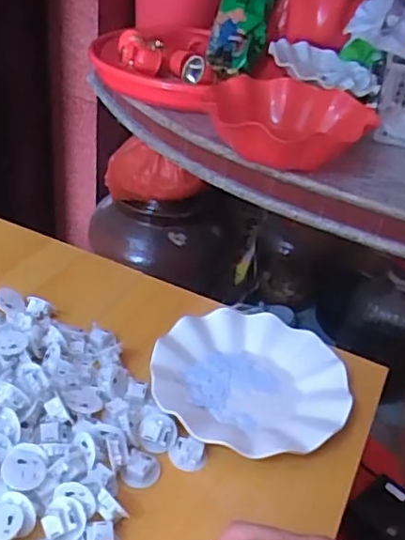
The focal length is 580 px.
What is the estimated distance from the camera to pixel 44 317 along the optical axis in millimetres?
586

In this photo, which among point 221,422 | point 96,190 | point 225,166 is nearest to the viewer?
point 221,422

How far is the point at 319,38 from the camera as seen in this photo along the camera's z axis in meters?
1.112

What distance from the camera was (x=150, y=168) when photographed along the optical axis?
3.749ft

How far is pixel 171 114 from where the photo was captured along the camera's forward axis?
0.912m

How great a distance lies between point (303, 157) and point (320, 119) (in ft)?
0.571

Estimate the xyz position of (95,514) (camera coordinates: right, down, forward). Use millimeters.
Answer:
(-79, 181, 412)

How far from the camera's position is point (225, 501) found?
467 mm

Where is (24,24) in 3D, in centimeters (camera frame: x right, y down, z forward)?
(-33.8, -46.3, 110.2)

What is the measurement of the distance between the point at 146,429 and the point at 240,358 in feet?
0.474

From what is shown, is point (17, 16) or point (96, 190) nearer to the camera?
point (17, 16)

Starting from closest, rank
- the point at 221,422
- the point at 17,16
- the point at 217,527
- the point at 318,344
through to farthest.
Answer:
1. the point at 217,527
2. the point at 221,422
3. the point at 318,344
4. the point at 17,16

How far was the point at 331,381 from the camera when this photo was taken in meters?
0.562

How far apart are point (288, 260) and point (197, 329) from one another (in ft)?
2.634

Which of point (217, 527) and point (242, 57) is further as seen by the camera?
point (242, 57)

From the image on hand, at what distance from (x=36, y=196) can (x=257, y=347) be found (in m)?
0.940

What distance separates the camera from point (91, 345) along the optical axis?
0.568 meters

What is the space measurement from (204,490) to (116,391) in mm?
116

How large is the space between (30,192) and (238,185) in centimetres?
71.6

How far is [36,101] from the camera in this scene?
1.210m

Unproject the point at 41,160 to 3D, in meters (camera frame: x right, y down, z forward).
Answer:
(-0.369, -0.250, 1.315)

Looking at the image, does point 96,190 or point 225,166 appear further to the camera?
point 96,190

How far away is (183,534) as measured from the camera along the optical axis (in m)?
0.434
